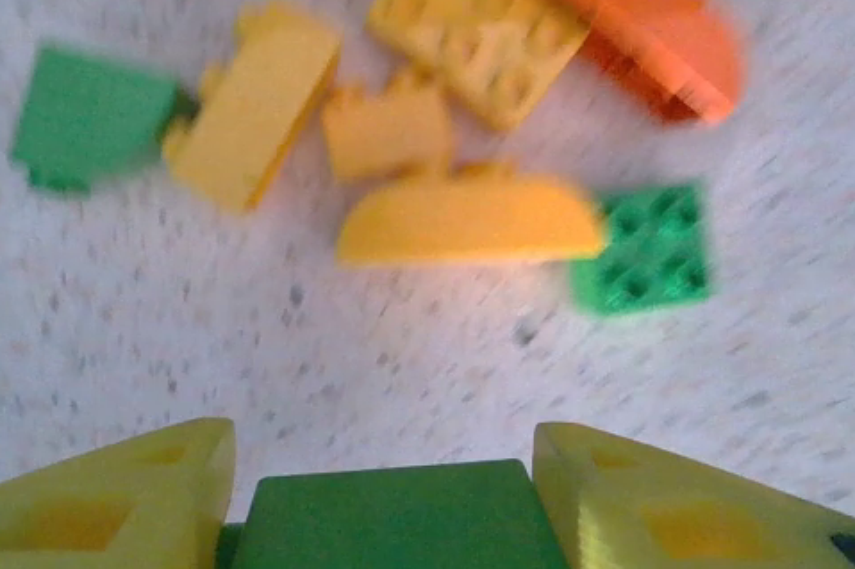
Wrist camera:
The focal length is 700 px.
To move the green studded square toward the middle of the image, do I slide it left or right?
A) right B) left
Answer: B
If a visual-servo error is the green studded square's pixel position minus the long yellow brick at 256,104's, does the x part of that error point right or left?
A) right B) left
Answer: A
Suppose a person claims the dark green brick at 395,559 is farther from the lens than the yellow studded brick at 475,20. Is that person wrong or right?
A) right B) wrong
Answer: B
Is there more horizontal room between the flat green brick at 83,113 and the left edge of the photo than between it and the right edge?
A) no B) yes
Answer: A
Asked which side of the orange rounded brick at 636,24 the small yellow block at 390,127 is on, which answer would be the truth, left or right?
A) left B) right
Answer: A
In the camera's view, should the gripper head left or right to get from the small yellow block at 390,127 to the long yellow brick at 256,104?
A) left B) right
Answer: A
